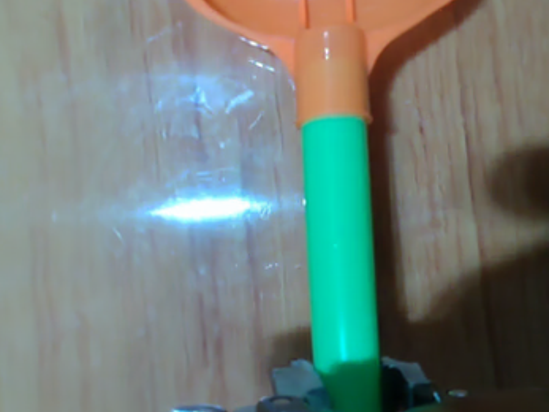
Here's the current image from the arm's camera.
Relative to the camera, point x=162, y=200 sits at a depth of 26.5 centimeters.
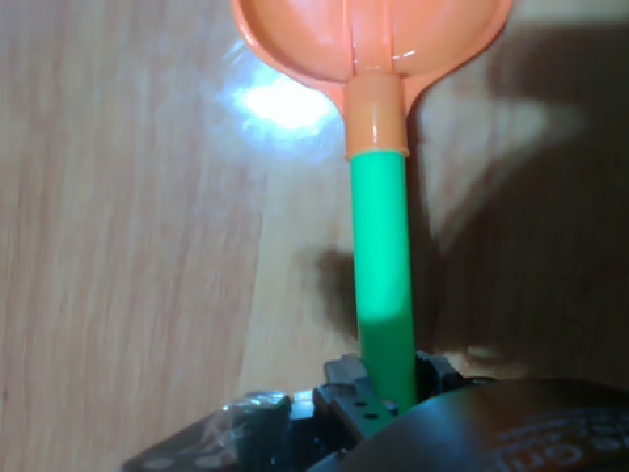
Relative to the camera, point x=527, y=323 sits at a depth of 26.5 centimeters.
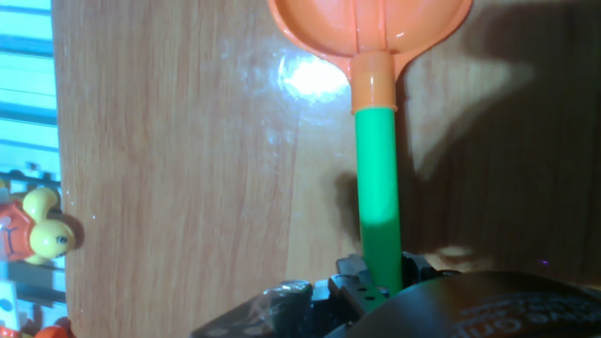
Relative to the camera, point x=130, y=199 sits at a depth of 29.2 centimeters.
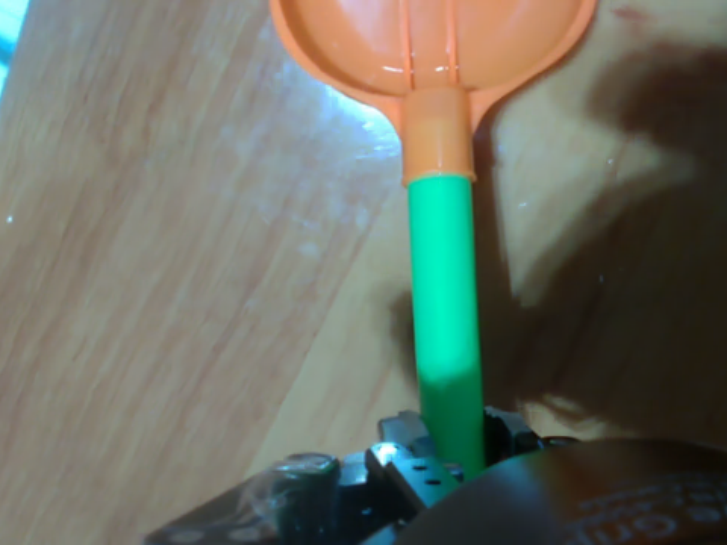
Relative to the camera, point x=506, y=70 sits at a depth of 21.2 centimeters.
